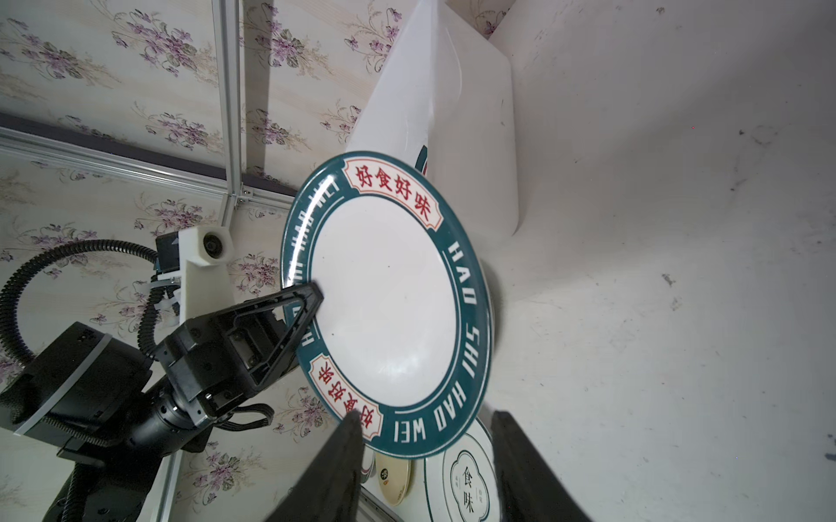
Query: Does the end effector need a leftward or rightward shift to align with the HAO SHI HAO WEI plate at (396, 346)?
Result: Left.
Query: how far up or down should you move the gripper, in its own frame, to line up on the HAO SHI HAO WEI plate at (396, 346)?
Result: 2.1 in down.
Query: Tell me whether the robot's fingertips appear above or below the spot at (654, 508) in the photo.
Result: Above.
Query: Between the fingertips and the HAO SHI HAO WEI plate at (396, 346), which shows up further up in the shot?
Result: The HAO SHI HAO WEI plate at (396, 346).
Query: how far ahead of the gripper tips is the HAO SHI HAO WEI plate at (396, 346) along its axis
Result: 3.6 in.
